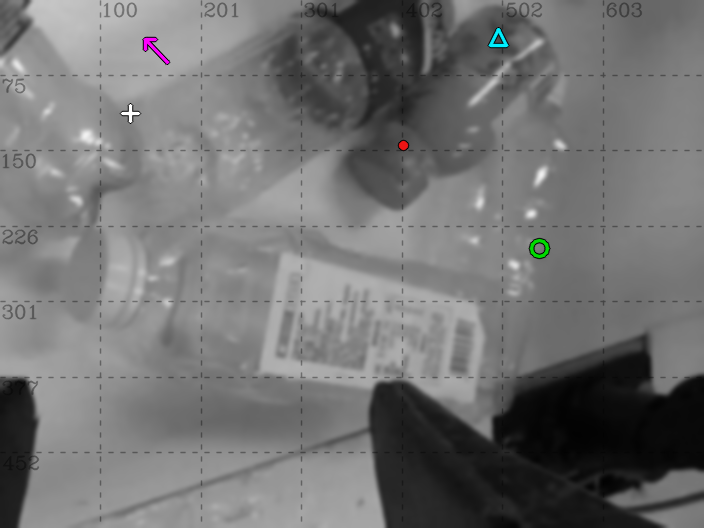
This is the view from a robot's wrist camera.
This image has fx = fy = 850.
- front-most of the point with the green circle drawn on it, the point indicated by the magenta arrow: The point indicated by the magenta arrow.
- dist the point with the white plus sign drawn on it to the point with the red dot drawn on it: 15.2 centimeters.
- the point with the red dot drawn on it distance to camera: 46.2 centimeters.
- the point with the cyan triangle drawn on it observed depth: 46.9 centimeters.
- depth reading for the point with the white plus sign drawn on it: 37.9 centimeters.
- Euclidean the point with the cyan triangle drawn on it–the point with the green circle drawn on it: 12.5 centimeters.
